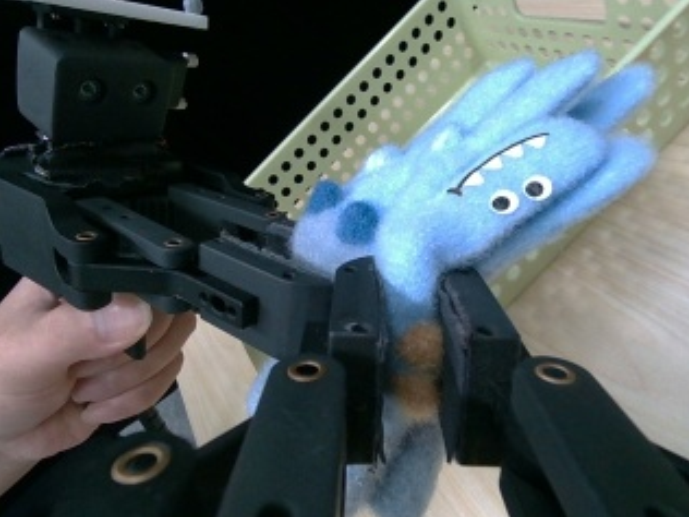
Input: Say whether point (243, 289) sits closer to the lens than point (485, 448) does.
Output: No.
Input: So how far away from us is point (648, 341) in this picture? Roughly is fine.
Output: Approximately 0.22 m.
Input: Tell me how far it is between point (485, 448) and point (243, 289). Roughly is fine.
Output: Approximately 0.08 m.
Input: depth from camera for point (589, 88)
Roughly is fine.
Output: Approximately 0.10 m.
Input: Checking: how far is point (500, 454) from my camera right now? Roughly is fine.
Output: Approximately 0.07 m.
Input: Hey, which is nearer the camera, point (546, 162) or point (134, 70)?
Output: Point (546, 162).
